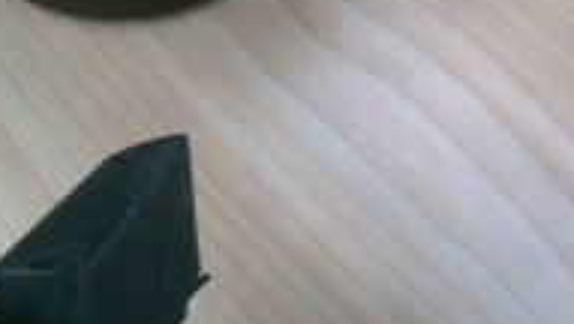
Operator: How far is the spot at (428,136) from where the picture was taken?
a. 0.067 m b. 0.233 m c. 0.101 m d. 0.154 m
Robot: d. 0.154 m
Operator: What's the distance to the spot at (172,49) from the camera position?
a. 0.158 m b. 0.322 m c. 0.078 m
Robot: a. 0.158 m
Operator: What's the spatial distance between the spot at (238,145) and the spot at (512,169)?
a. 0.302 m b. 0.140 m c. 0.030 m d. 0.065 m
Robot: d. 0.065 m
Operator: How far away does the spot at (61,25) sit from the point where this was shot?
a. 0.159 m b. 0.077 m
Robot: a. 0.159 m
Operator: Judge whether the spot at (512,169) lies more than 0.3 m away from the camera.
a. No b. Yes
Robot: a. No
Operator: Would you say the spot at (31,49) lies more than 0.4 m from where the camera is?
a. Yes b. No
Robot: b. No
